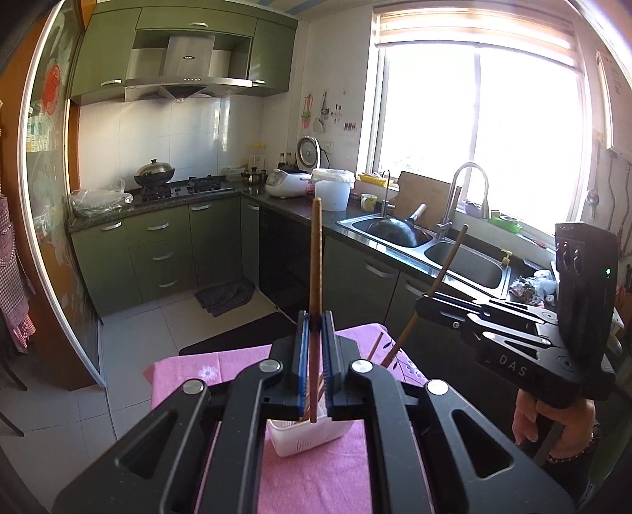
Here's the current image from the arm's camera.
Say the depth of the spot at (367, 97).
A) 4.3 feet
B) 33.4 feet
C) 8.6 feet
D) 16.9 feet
A) 4.3 feet
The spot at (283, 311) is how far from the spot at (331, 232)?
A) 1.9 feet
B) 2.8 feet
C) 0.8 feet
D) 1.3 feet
B) 2.8 feet
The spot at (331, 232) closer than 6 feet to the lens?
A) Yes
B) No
A) Yes
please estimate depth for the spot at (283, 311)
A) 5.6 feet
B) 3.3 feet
A) 5.6 feet
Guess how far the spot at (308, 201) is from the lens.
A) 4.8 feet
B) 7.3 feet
A) 4.8 feet
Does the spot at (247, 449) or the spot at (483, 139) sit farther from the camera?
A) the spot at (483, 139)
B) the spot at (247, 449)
A) the spot at (483, 139)
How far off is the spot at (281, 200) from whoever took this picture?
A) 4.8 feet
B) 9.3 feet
A) 4.8 feet
